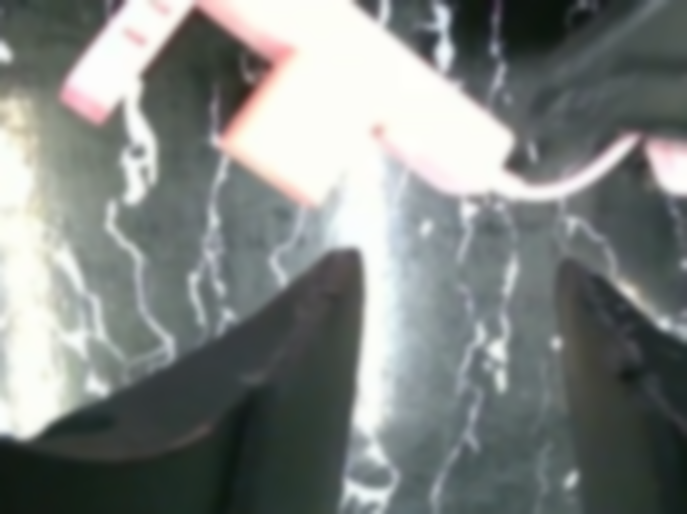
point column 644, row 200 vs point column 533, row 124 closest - point column 533, row 124
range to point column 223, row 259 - 14.4 in
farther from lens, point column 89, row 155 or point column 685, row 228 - point column 685, row 228
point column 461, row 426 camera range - 16.1 in
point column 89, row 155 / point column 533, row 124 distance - 6.9 in
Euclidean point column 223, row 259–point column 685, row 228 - 8.7 in
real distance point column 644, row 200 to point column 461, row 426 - 5.5 in
